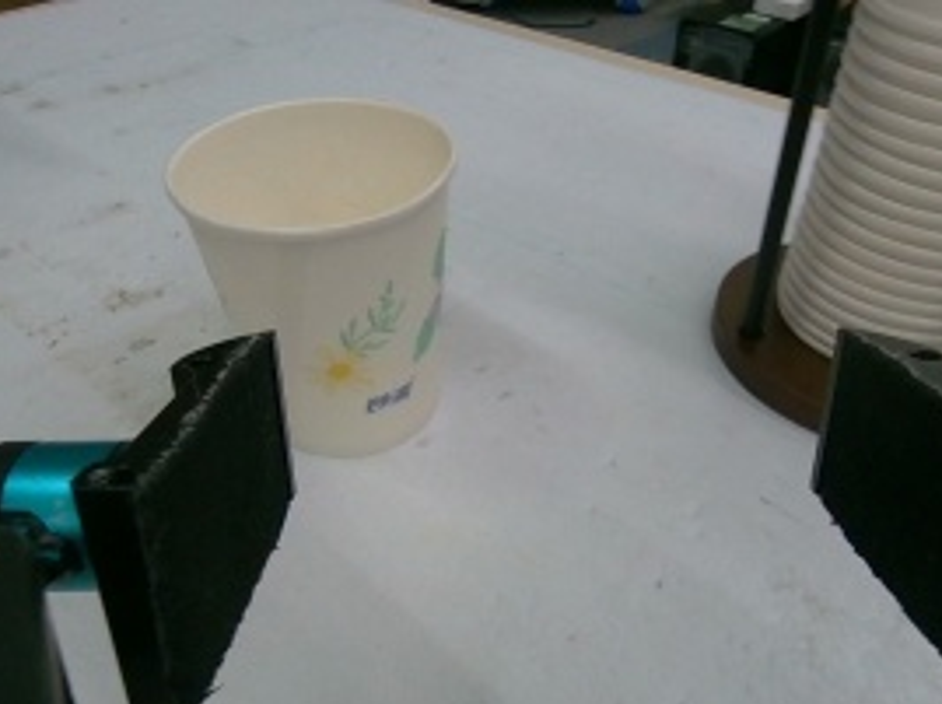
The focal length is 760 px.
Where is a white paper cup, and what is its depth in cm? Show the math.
Pixel: (309, 180)
Edge pixels: (311, 103), (311, 450)
Size in the image = 450 - 103 = 347 px
Actual size: about 9.7 cm
Distance = focal length * actual size / size in the image = 760 * 9.7 / 347 = 21.2 cm
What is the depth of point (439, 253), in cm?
19.7
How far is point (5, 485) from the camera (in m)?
0.079
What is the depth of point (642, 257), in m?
0.306
